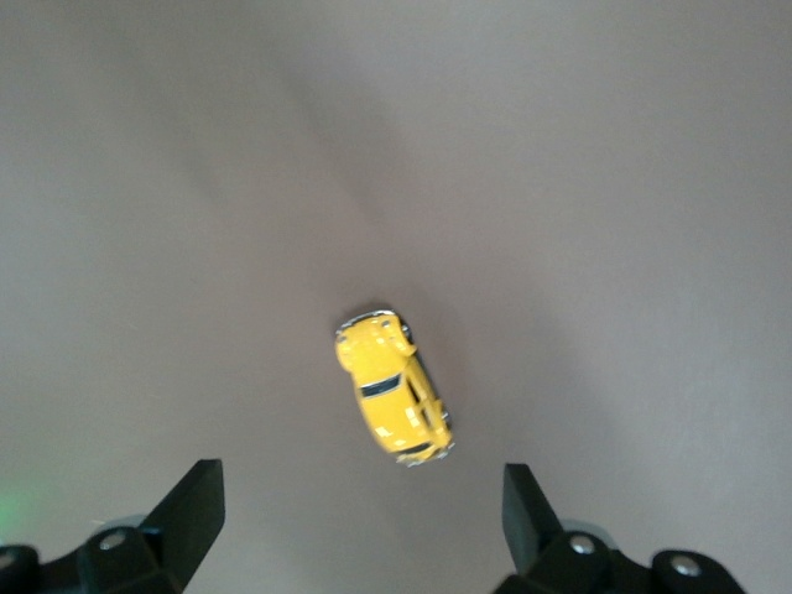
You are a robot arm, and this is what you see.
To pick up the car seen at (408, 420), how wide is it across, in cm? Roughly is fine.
Somewhere near 5 cm.
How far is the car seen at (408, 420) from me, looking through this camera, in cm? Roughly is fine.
The camera is 30 cm from the car seen at (408, 420).
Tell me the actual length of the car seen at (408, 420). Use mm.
109 mm end to end.
